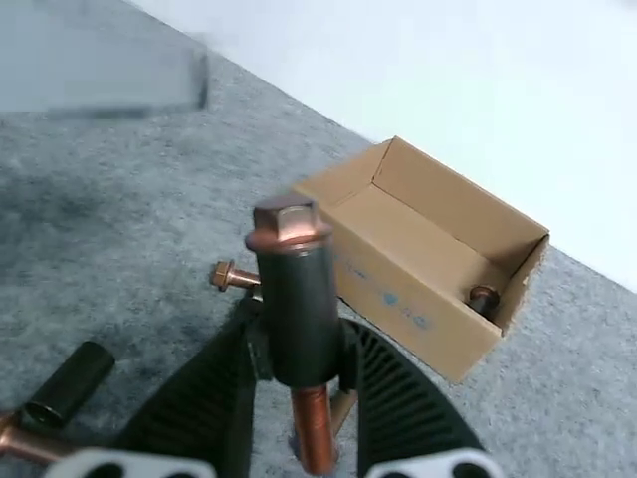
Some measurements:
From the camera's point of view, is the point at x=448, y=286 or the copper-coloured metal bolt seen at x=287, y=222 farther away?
the point at x=448, y=286

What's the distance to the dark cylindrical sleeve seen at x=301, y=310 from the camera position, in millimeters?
103 mm

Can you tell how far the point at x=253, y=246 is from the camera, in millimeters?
104 mm

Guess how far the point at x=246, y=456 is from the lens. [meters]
0.091 m

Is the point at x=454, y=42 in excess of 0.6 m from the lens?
no

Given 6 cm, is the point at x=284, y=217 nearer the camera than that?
no

